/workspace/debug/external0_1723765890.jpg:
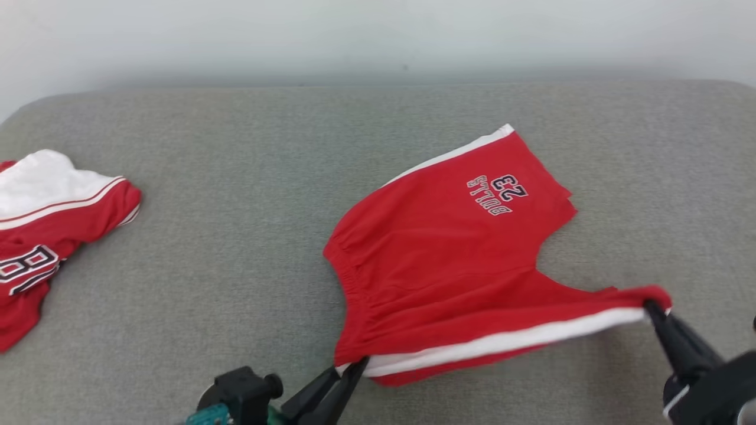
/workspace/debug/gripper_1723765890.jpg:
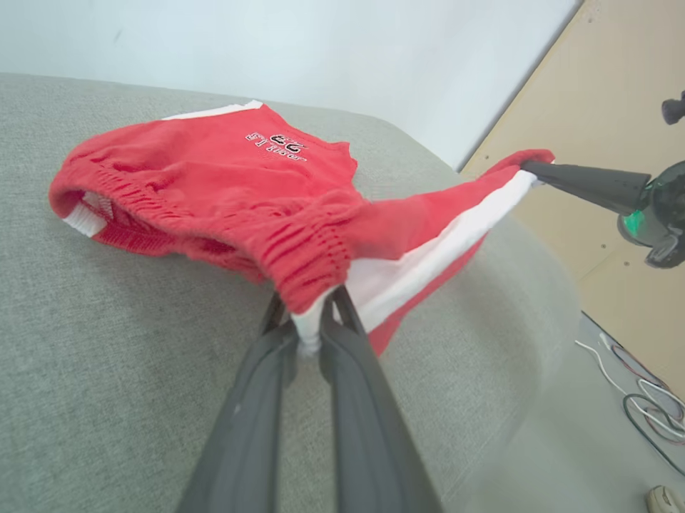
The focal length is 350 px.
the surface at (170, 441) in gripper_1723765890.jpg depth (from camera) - 14 cm
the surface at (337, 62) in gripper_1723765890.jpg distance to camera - 73 cm
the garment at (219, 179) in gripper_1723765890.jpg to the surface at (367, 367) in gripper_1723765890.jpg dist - 20 cm
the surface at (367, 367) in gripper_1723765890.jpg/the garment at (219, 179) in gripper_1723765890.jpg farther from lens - the garment at (219, 179) in gripper_1723765890.jpg
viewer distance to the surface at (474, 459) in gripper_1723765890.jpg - 23 cm
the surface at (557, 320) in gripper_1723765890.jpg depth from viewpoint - 43 cm
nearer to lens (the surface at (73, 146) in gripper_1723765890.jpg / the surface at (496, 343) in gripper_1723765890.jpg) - the surface at (73, 146) in gripper_1723765890.jpg
